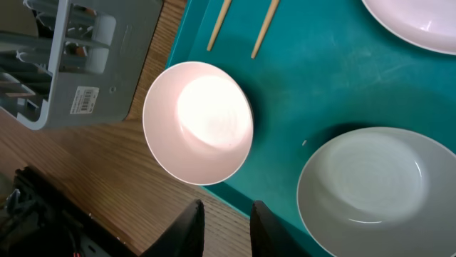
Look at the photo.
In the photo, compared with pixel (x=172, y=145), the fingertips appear lower.
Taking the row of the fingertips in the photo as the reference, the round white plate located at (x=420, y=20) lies above it.
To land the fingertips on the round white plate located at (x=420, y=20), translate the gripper 15.1 centimeters right, 7.3 centimeters up and 12.6 centimeters forward.
